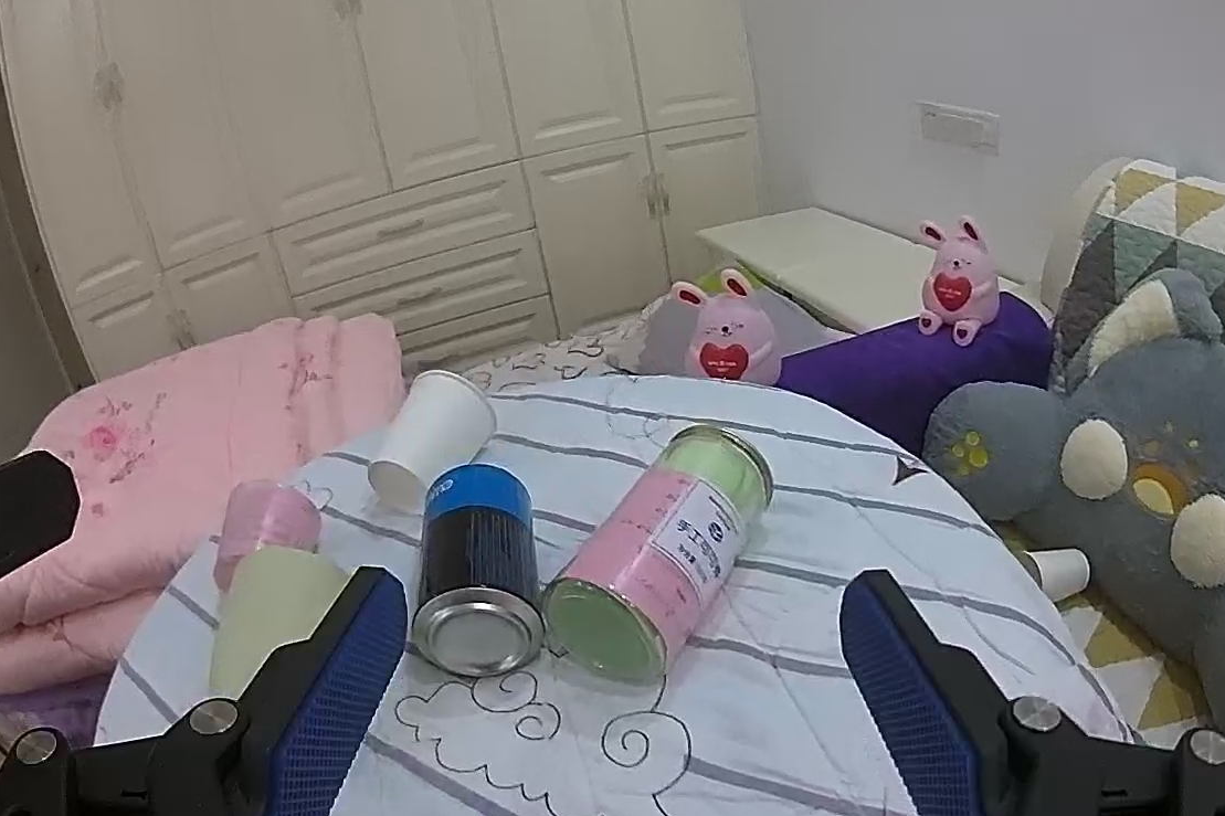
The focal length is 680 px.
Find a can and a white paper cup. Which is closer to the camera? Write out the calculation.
Can: at (476, 624), depth ≈ 30.1 cm
White paper cup: at (445, 420), depth ≈ 46.0 cm
Depths: 30.1 < 46.0
Closer: can
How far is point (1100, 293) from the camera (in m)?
0.751
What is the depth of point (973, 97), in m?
1.132
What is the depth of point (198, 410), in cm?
111.7
